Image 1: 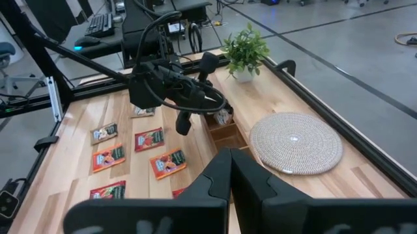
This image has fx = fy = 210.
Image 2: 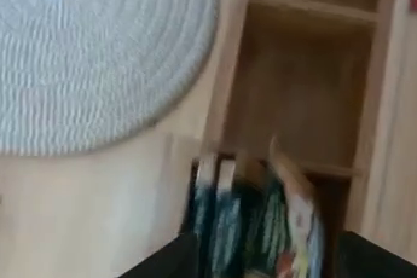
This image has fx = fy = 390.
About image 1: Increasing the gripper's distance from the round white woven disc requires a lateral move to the left.
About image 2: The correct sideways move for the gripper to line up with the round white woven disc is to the left.
